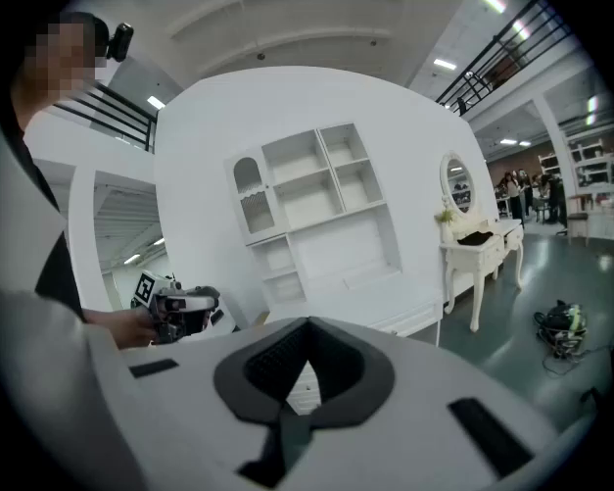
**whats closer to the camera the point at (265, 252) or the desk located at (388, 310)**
the desk located at (388, 310)

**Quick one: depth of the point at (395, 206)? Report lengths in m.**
1.113 m

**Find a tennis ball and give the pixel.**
not in the image

